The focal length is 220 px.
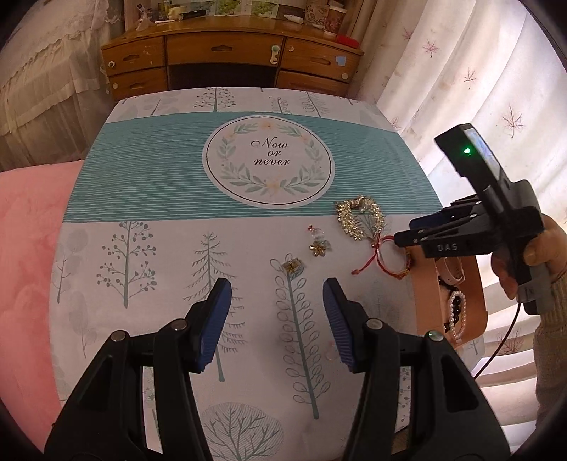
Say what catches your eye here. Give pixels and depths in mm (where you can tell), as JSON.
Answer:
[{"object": "wooden dresser", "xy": [230, 60], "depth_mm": 731}, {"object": "pink blanket", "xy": [25, 248]}]

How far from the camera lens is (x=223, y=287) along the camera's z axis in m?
0.11

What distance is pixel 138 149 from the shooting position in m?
0.29

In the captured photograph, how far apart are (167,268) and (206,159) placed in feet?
0.55

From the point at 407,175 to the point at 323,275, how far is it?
0.953 ft

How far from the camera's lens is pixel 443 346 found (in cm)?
5.1

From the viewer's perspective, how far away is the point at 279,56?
0.73 metres

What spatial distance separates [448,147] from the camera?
129mm

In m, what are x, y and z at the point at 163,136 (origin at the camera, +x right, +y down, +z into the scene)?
(-0.194, -0.146, 0.313)

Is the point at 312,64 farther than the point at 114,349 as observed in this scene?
Yes

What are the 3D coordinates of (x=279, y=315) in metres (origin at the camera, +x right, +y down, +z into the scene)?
(0.002, 0.098, 0.215)

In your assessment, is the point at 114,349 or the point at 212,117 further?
the point at 212,117

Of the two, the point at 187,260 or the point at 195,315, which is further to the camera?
the point at 187,260

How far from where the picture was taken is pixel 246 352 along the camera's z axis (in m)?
0.19

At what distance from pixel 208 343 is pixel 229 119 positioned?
0.37 meters

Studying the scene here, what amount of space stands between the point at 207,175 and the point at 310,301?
21.2cm

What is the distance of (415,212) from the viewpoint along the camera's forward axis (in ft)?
1.08

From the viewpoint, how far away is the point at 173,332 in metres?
0.07
